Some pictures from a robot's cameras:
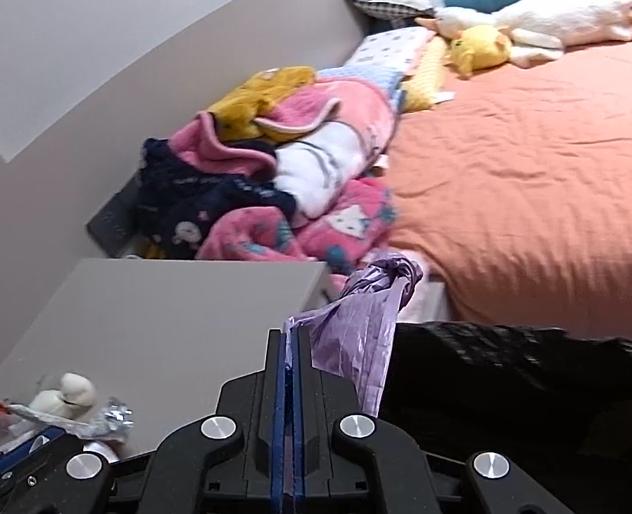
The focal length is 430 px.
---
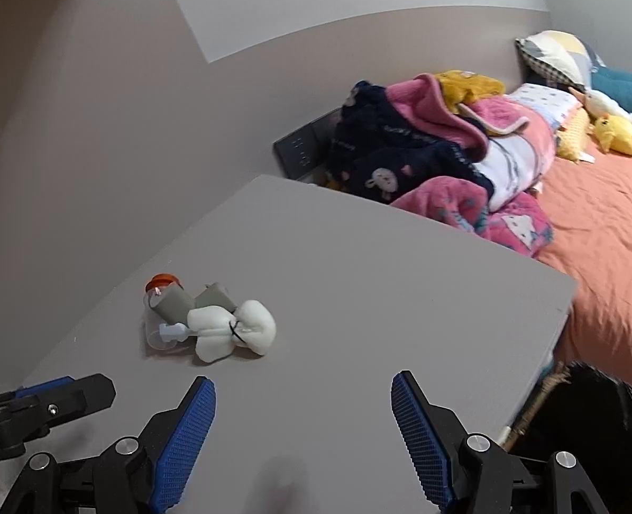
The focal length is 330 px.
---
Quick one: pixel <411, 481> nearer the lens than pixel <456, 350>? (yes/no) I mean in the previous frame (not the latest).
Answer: yes
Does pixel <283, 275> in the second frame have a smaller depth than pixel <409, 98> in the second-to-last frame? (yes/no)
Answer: yes
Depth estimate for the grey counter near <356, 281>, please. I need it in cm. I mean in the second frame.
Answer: 28.8 centimetres
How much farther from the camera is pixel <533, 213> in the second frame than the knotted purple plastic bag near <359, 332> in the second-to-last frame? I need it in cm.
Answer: 37.5 centimetres
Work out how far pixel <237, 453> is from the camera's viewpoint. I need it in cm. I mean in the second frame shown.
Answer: 19.4 centimetres
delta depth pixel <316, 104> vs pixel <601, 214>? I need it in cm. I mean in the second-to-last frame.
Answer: 21.0 centimetres
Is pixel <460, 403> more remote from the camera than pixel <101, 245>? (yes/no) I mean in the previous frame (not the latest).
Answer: no
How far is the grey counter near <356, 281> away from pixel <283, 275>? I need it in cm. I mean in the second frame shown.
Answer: 7.9 centimetres
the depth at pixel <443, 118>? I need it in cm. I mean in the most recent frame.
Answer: 42.3 centimetres
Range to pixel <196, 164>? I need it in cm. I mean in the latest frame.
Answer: 47.2 centimetres
